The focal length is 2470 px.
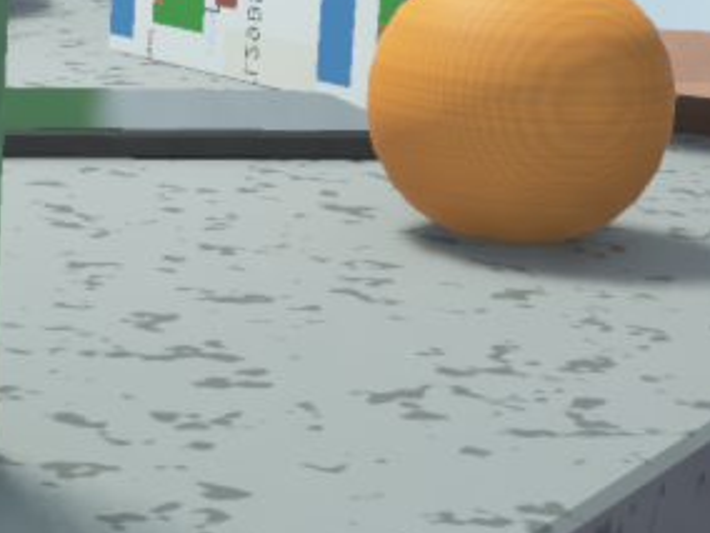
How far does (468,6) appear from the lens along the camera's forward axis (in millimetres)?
541

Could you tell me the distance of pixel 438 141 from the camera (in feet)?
1.770

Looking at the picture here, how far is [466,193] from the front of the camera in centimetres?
54.3

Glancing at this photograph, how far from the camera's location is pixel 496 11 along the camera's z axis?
0.538 metres

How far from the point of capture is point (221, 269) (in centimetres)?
51.9

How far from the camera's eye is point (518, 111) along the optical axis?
20.95 inches

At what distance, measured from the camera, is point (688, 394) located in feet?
1.455
